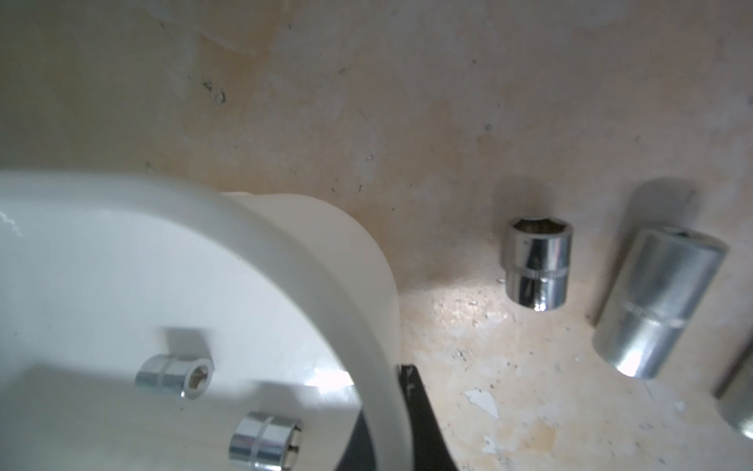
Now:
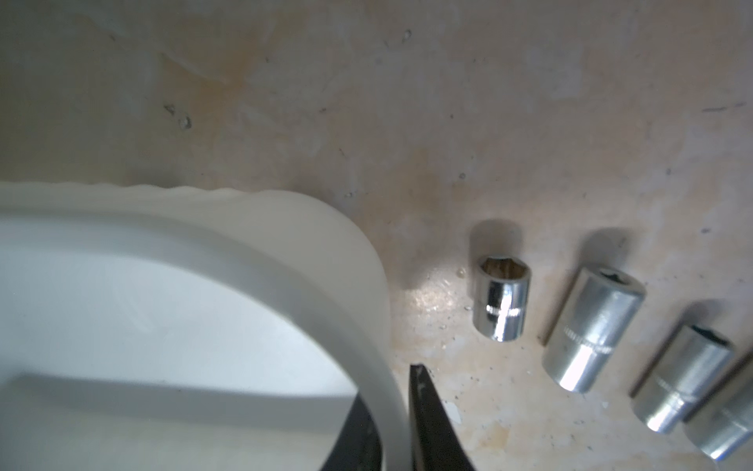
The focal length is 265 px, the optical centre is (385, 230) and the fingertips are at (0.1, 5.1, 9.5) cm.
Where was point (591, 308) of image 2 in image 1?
[654, 271]
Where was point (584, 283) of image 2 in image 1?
[642, 243]
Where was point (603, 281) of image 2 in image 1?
[668, 237]
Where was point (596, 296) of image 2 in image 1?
[660, 256]
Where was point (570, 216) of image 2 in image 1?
[620, 165]
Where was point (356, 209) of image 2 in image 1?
[377, 172]
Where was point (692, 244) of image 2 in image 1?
out of view
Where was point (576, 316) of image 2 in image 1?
[634, 283]
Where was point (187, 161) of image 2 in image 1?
[222, 135]
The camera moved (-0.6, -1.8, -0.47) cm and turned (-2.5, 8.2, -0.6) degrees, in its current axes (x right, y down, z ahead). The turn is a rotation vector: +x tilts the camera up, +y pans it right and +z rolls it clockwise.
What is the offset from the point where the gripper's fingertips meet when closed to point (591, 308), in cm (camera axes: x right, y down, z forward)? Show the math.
In image 1: (654, 271)
Lens distortion: small
Corrected for the turn = (654, 271) rotated by (2.5, -8.2, 0.6) degrees = (585, 257)
Shift in y = 257 - 308 = -51 px
Pixels from centre = 257 - 230 = 27 px
Depth = (focal length * move down - pixels from centre * move ahead) / shift = (265 * (-1.8) - 27 * (-0.47)) / (-51) = (-477 - (-12.69)) / (-51) = -464.31 / (-51) = 9.1 cm
Right of the camera: about 7.1 cm
Down from the camera: about 2.5 cm
Offset = (right, down, depth) - fingertips = (7.1, 2.5, 9.1) - (0.1, 5.1, 9.5) = (7.0, -2.6, -0.4) cm
If I closed now, would that point be between the fingertips? no
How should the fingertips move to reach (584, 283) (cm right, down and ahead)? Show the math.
In image 1: (642, 243)
Lens distortion: small
Corrected for the turn = (642, 243) rotated by (2.5, -8.2, 0.6) degrees = (577, 233)
Shift in y = 233 - 283 = -50 px
Pixels from centre = 233 - 230 = 3 px
Depth = (focal length * move down - pixels from centre * move ahead) / shift = (265 * (-1.8) - 3 * (-0.47)) / (-50) = (-477 - (-1.41)) / (-50) = -475.59 / (-50) = 9.5 cm
Right of the camera = (x - centre x) * depth / focal length = (584 - 385) * 9.5 / 265 = 7.1 cm
Down from the camera = (y - centre y) * depth / focal length = (283 - 230) * 9.5 / 265 = 1.9 cm
Offset = (right, down, depth) - fingertips = (7.1, 1.9, 9.5) - (0.1, 5.1, 9.5) = (7.0, -3.2, 0.0) cm
If I closed now, would that point be between the fingertips? no
